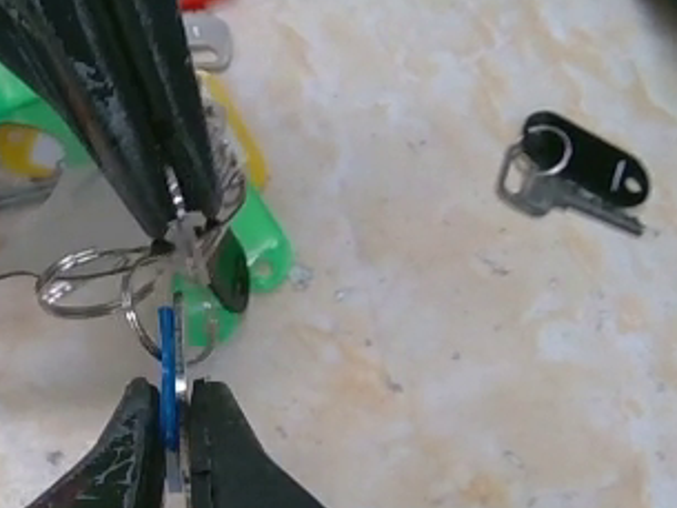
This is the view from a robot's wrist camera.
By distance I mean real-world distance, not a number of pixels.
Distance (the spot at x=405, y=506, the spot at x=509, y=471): 3.5cm
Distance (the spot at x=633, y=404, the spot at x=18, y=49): 22.1cm
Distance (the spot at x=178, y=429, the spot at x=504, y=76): 22.9cm
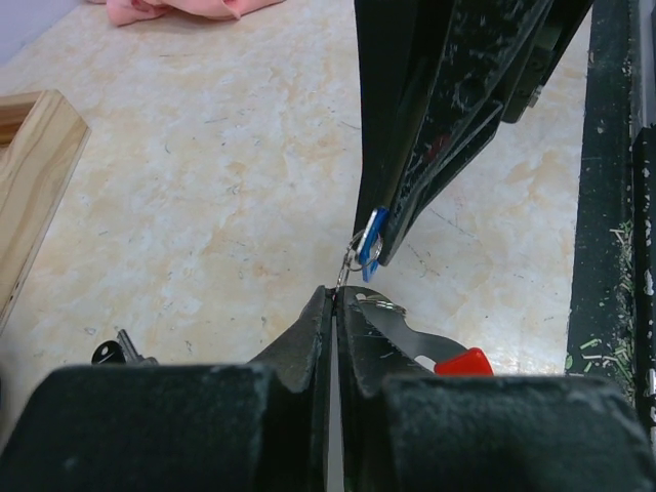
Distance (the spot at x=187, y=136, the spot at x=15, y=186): 14.8cm
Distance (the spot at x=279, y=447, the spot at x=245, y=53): 49.6cm
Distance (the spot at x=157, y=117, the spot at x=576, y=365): 43.4cm
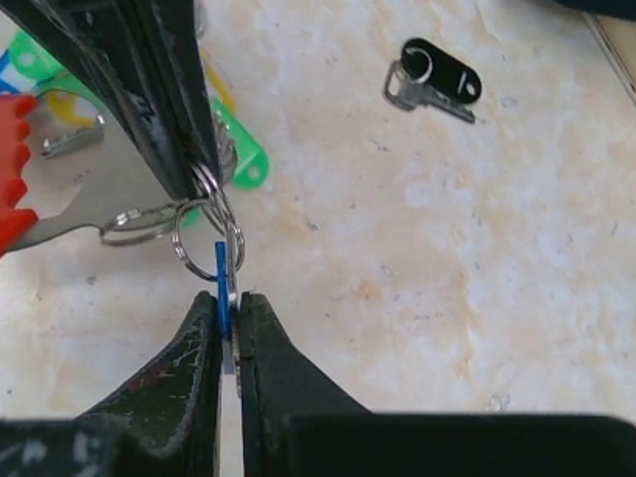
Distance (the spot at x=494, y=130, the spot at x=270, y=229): 13.4cm
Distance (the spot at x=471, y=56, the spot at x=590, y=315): 14.9cm
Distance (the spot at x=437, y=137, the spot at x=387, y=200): 4.4cm
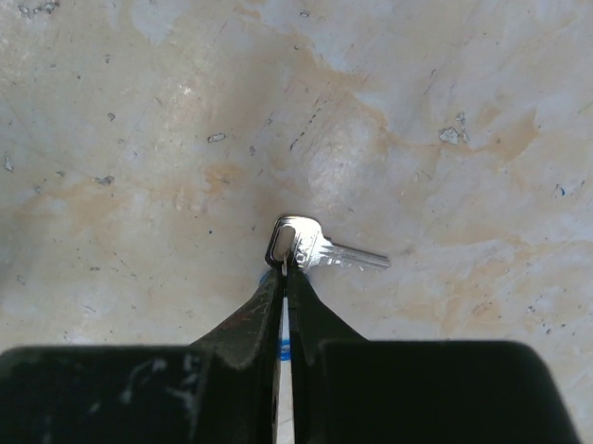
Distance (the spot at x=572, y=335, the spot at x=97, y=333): 23.0cm
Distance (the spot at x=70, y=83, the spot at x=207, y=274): 8.2cm
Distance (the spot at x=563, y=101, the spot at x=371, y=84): 7.5cm
